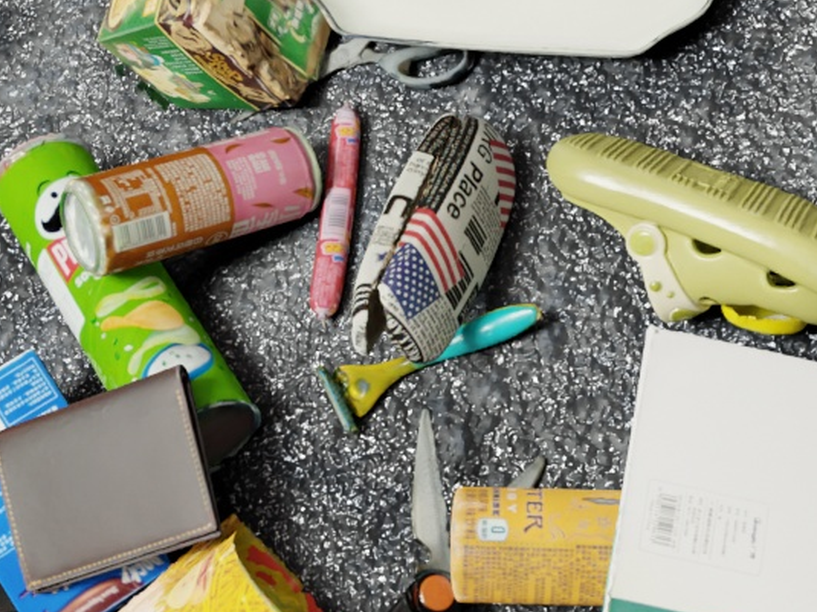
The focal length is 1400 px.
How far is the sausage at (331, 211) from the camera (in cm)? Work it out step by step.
Edge pixels: (350, 104), (324, 319)
Actual size ≈ 13.3 cm
Apparent size = √((350 − 324)² + (319 − 104)²) = 217 px
Distance = focal length × actual size / apparent size = 1400 × 13.3 / 217 = 85.8 cm
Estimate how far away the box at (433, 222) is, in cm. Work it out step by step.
Edge pixels: (469, 115), (362, 354)
Actual size ≈ 14.7 cm
Apparent size = √((469 − 362)² + (354 − 115)²) = 262 px
Distance = focal length × actual size / apparent size = 1400 × 14.7 / 262 = 78.5 cm
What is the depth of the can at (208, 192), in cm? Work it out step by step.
Edge pixels: (64, 233), (318, 166)
Actual size ≈ 15.5 cm
Apparent size = √((318 − 64)² + (233 − 166)²) = 263 px
Distance = focal length × actual size / apparent size = 1400 × 15.5 / 263 = 82.5 cm
